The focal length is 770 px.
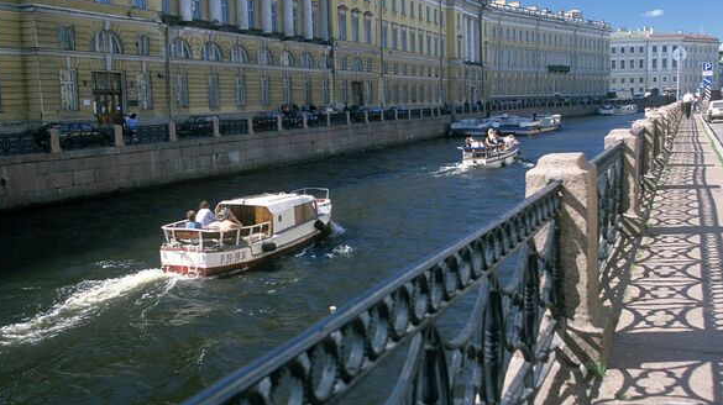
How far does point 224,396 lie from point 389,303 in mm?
718

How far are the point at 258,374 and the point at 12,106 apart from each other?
103ft

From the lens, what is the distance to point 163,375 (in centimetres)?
968

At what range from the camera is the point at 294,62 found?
4909 centimetres

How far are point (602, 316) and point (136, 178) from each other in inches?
953

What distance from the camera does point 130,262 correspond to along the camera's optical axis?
1613cm

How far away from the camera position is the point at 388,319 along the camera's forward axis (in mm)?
2060

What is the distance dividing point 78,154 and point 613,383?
22788 mm

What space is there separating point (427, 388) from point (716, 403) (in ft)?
7.11

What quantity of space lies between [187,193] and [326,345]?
25717 millimetres

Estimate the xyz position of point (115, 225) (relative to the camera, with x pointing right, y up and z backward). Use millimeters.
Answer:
(-6502, -605, -20349)

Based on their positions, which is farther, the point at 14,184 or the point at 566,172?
the point at 14,184

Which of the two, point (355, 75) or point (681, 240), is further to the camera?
point (355, 75)

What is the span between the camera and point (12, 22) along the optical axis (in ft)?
97.3

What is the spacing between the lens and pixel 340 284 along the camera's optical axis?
45.9 feet

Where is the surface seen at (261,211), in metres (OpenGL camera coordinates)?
(-2.27, -0.21, -17.41)

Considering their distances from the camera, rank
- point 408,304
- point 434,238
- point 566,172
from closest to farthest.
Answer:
point 408,304
point 566,172
point 434,238

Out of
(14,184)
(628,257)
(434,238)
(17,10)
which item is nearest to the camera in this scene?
(628,257)

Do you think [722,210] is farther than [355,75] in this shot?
No

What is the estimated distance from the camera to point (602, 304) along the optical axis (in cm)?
530

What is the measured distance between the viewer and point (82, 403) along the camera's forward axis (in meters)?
8.90

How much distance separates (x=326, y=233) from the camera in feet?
62.0

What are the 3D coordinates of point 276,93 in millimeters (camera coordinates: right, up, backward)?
(-5237, 6722, -47188)
